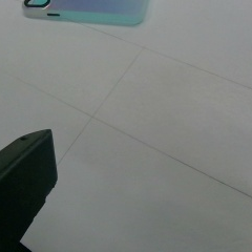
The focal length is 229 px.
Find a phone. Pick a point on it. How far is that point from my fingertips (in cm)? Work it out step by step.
Where the fingertips would meet: at (163, 139), depth ≈ 11.2 cm
Phone: at (87, 12), depth ≈ 25.3 cm
Forward = object depth - fingertip depth = 25.3 - 11.2 = 14.1 cm
Right of the fingertips ≈ -7.3 cm
Down from the fingertips ≈ -13.3 cm
Straight-line distance = √(forward² + right² + down²) = √(14.1² + (-7.3)² + (-13.3)²) = 20.7 cm
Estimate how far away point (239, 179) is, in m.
0.175
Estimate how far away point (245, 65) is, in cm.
22.0
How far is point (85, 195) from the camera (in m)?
0.176
